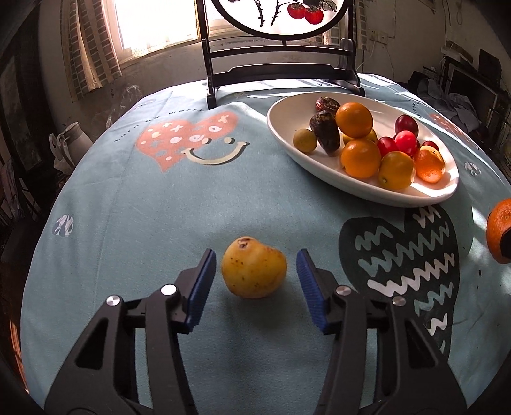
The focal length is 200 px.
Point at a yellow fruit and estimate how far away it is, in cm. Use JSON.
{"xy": [254, 268], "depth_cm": 10.2}
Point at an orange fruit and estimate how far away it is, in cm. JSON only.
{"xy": [361, 157], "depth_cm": 15.2}
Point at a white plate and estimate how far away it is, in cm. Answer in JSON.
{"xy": [290, 114], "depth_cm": 25.1}
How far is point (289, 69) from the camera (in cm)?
37.6
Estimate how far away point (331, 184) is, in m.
0.154
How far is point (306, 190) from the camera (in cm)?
17.5
